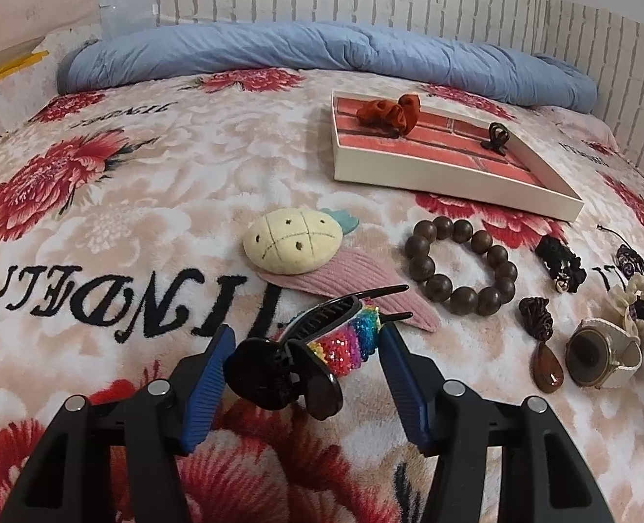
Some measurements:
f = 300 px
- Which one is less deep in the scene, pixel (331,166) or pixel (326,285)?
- Pixel (326,285)
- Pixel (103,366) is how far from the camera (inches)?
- 5.0 inches
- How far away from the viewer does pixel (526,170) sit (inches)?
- 15.2 inches
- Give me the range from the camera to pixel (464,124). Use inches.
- 17.4 inches
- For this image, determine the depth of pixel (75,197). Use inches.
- 9.2 inches
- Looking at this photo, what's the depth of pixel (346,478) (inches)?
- 4.3 inches
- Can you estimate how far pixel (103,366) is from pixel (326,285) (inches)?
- 5.4 inches
